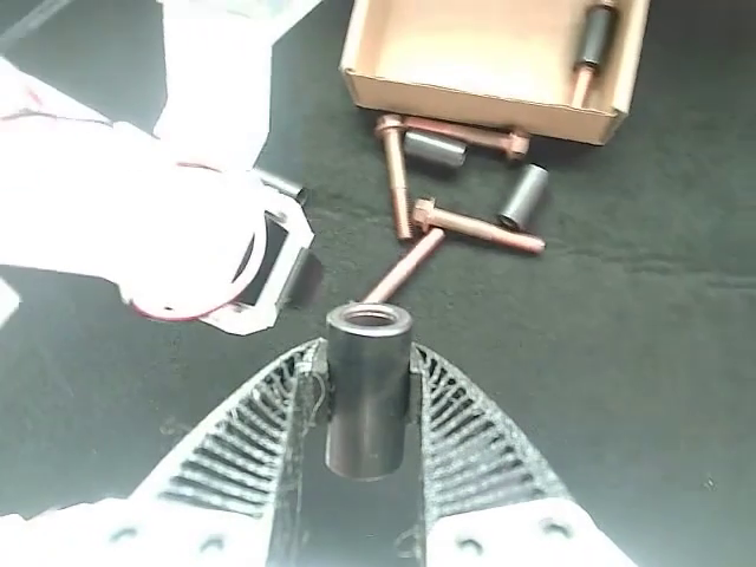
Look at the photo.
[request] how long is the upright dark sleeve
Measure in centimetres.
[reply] 4.1 cm
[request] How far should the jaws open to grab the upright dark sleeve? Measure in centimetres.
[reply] 1.7 cm
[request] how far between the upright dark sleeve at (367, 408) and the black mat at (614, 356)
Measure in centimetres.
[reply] 21.5 cm
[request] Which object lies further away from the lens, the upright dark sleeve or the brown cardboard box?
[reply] The brown cardboard box
